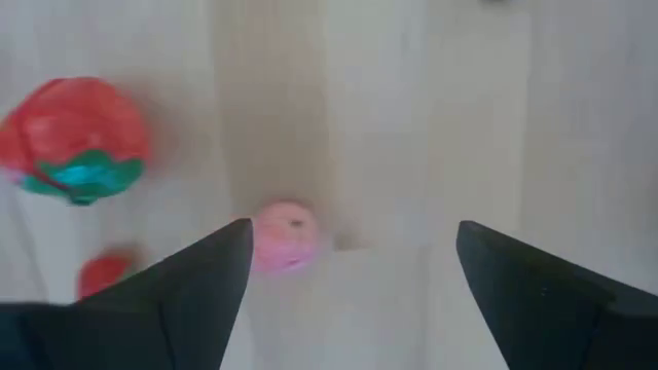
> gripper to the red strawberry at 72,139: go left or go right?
left
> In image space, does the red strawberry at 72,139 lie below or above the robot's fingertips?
above
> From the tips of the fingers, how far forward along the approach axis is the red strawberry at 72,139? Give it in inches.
0.5 inches
